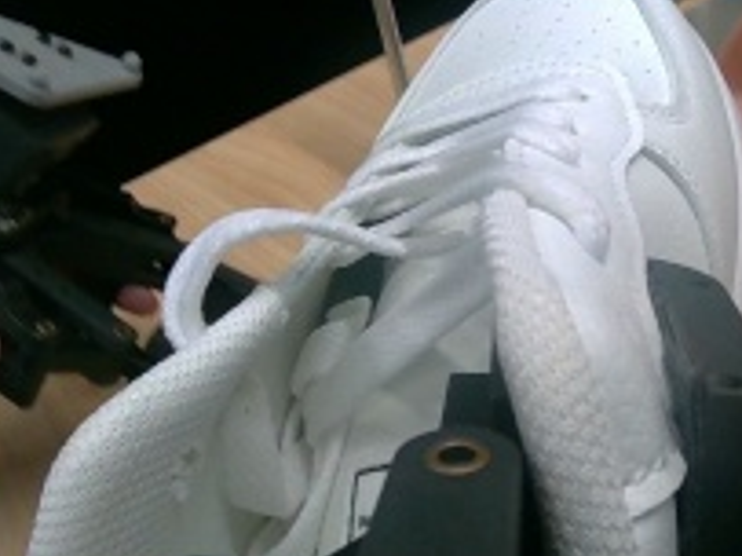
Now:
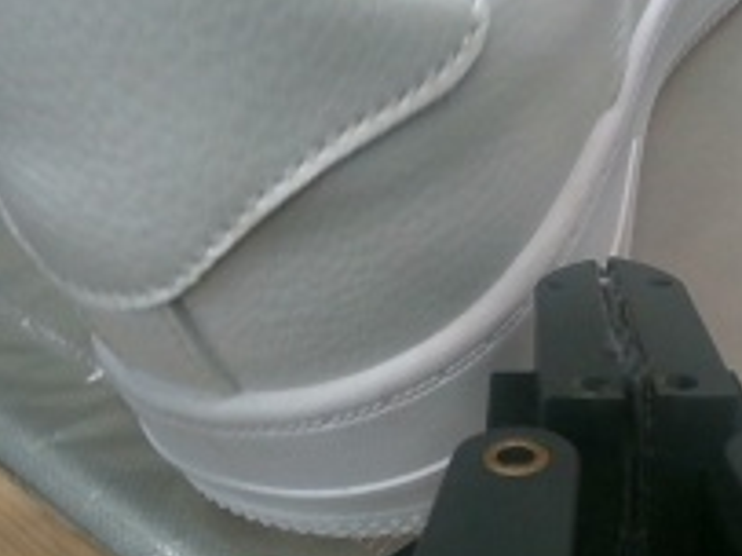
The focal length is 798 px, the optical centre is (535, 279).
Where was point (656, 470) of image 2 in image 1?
moved
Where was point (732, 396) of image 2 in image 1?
on the gripper
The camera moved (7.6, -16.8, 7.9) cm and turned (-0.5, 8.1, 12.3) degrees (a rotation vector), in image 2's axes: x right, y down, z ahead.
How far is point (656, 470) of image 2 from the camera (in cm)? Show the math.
Same point in image 1: it moved, so can't triangulate
Depth ≈ 7.9 cm
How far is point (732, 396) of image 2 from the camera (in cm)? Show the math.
Same point in image 1: it moves with the camera, so can't triangulate
Depth ≈ 7.9 cm
